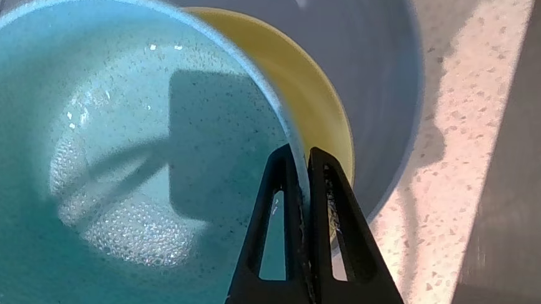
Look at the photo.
Give me the direct distance from point column 492, row 217 to point column 348, row 10. (in centimetres) Tell me briefly. 35.5 cm
From this vantage point, how far off is point column 492, row 217? (in centimetres) Tell me briefly. Roughly 45.3 cm from the viewpoint.
How far is point column 465, row 156 from point column 224, row 70? (in centimetres) Tell me briefly. Around 14.7 cm, point to point.
What distance separates point column 158, row 114 from the camera? (in centimetres) Tell me briefly. Roughly 15.4 cm.
Say which is nearer to the lens: point column 348, row 10 or point column 70, row 128. Tell me briefly. Should be point column 70, row 128.
For this image, determine the depth of point column 224, row 70. (in centimetres) Tell me briefly. 14.5 cm.
What is the true 3D distance from point column 158, row 114 to point column 70, row 128? (in centimetres) Tell me briefly. Somewhere around 3.6 cm.
For this image, determine the depth of point column 465, row 156. (in centimetres) Tell me briefly. Roughly 22.1 cm from the viewpoint.
